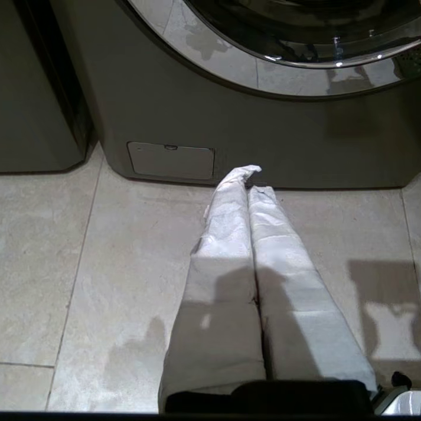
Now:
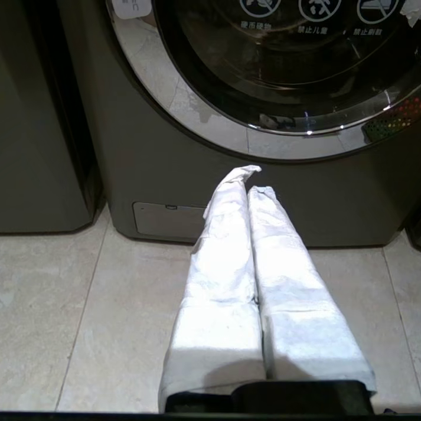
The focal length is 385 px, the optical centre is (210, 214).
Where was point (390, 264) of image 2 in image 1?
[407, 208]
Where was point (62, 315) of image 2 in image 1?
[58, 261]
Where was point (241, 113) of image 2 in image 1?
[251, 38]
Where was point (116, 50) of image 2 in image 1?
out of view
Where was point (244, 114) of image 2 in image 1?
[254, 40]
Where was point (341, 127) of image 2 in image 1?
[378, 57]
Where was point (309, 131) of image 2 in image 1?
[337, 64]
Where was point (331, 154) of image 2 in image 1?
[357, 90]
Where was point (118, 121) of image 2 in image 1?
[103, 49]
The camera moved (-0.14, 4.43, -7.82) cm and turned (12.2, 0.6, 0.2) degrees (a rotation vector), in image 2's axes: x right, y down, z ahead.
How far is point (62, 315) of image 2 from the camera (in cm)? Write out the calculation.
In image 1: (58, 261)
Lens distortion: small
Corrected for the turn = (58, 261) rotated by (-12.2, -0.6, -0.2) degrees = (46, 349)
Parallax in y = 349 - 315 = 34 px
Pixels from centre = 349 - 214 = 135 px
Depth = (focal length * move down - pixels from centre * move ahead) / parallax = (385 * 4.43 - 135 * (-7.82)) / 34 = (1705.55 - (-1055.7)) / 34 = 2761.25 / 34 = 81.2 cm
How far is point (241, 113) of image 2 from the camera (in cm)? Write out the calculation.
In image 1: (251, 38)
Lens distortion: small
Corrected for the turn = (251, 38) rotated by (-12.2, -0.6, -0.2) degrees = (244, 130)
Parallax in y = 130 - 113 = 17 px
Pixels from centre = 130 - 214 = -84 px
Depth = (focal length * move down - pixels from centre * move ahead) / parallax = (385 * 4.43 - (-84) * (-7.82)) / 17 = (1705.55 - 656.88) / 17 = 1048.67 / 17 = 61.7 cm
